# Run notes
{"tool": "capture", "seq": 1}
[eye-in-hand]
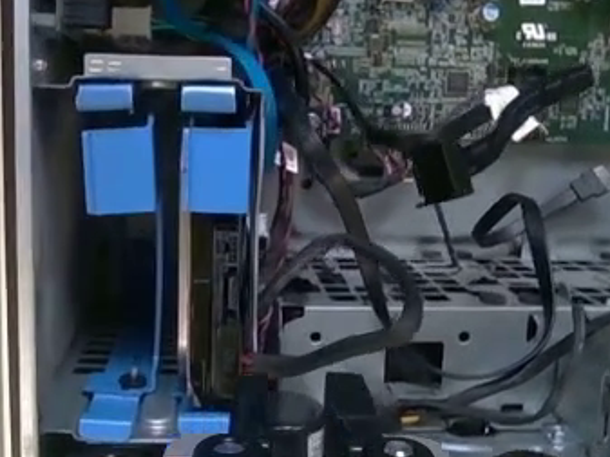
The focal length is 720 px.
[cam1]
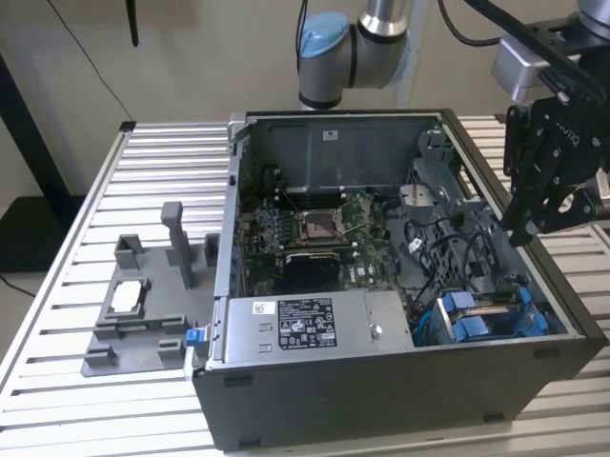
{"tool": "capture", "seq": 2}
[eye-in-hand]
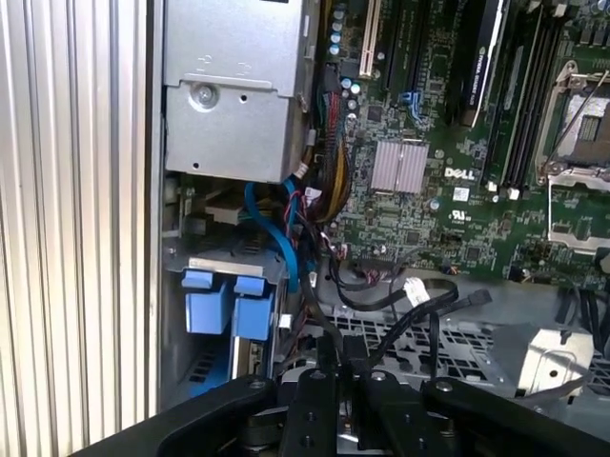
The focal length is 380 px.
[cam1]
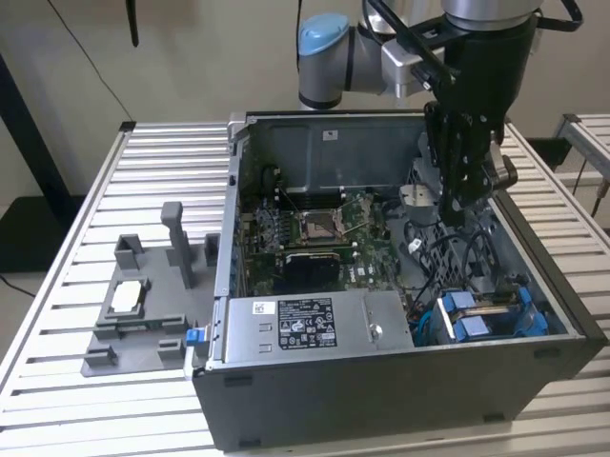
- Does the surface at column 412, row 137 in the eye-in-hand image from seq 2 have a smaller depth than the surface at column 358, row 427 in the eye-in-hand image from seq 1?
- No
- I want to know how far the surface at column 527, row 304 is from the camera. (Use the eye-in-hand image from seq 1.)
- 306 mm
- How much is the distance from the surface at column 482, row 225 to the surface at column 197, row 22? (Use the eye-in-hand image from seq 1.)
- 168 mm
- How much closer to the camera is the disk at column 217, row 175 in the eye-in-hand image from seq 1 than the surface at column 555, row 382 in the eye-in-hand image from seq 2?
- 68 mm
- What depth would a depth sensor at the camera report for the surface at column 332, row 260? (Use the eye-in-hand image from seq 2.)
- 357 mm
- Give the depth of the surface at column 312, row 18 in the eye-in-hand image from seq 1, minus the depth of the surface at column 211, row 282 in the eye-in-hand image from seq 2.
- 61 mm
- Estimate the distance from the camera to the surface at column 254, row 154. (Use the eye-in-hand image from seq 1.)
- 222 mm
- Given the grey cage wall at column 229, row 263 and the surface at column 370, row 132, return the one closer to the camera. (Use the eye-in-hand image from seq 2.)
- The grey cage wall at column 229, row 263
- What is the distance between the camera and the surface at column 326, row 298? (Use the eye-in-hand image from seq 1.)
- 301 mm
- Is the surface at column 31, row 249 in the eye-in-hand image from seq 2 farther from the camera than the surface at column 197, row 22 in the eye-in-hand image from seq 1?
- Yes
